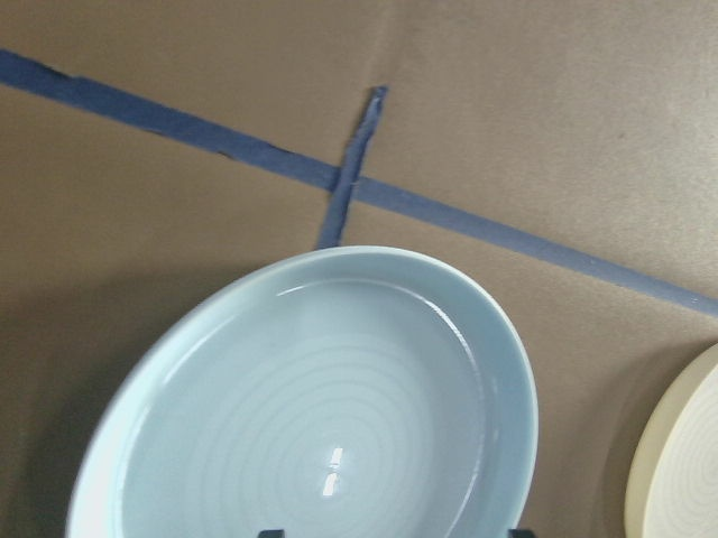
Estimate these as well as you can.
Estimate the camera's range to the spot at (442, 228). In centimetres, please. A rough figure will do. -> 23 centimetres
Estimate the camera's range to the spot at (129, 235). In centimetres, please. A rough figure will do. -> 17 centimetres
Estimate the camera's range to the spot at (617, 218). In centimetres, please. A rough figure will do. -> 27 centimetres
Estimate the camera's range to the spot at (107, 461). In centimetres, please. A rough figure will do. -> 17 centimetres
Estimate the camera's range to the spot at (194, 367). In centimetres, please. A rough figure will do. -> 18 centimetres
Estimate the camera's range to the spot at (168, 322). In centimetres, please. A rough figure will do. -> 18 centimetres
